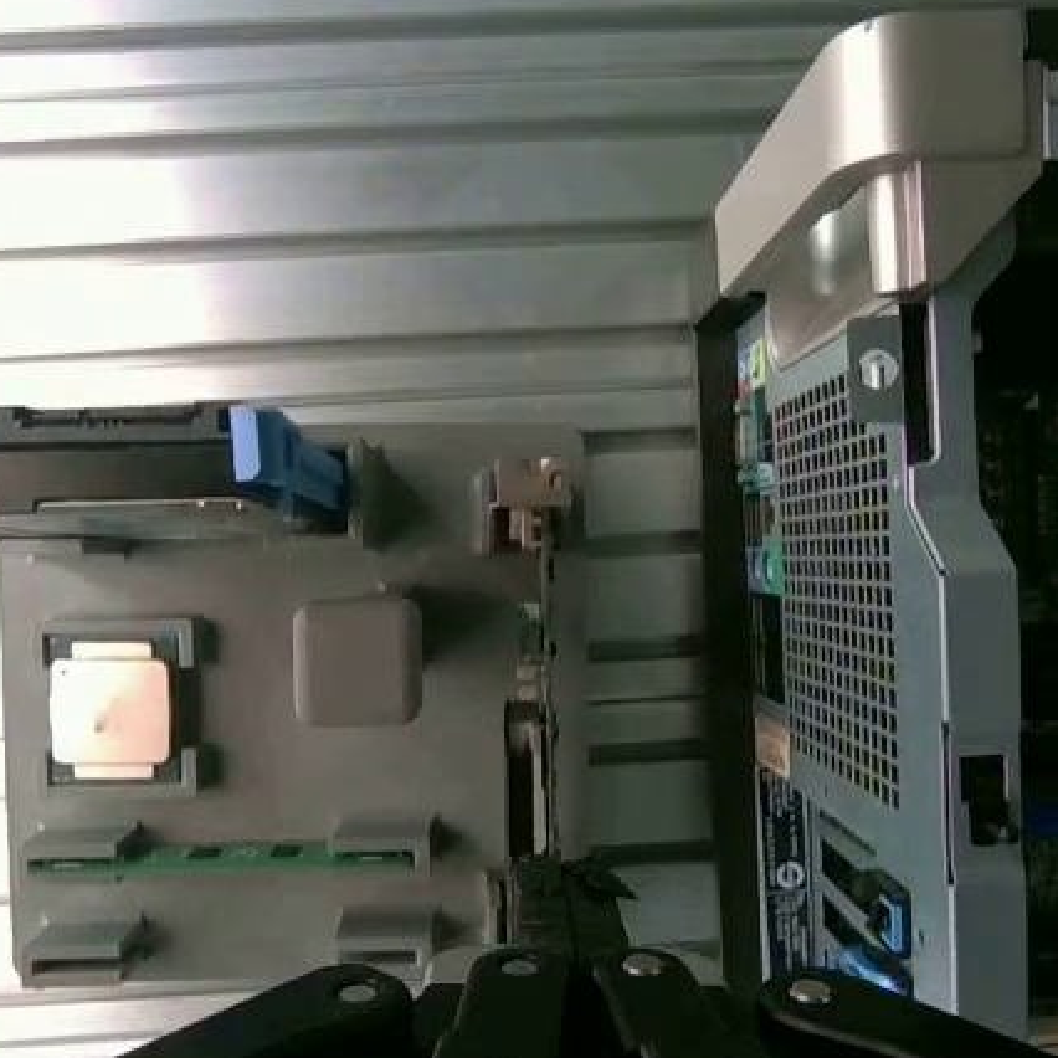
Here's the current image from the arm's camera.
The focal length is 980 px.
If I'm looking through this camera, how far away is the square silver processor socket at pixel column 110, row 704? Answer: Approx. 34.8 cm.
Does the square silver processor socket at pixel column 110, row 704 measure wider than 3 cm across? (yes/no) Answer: Yes.
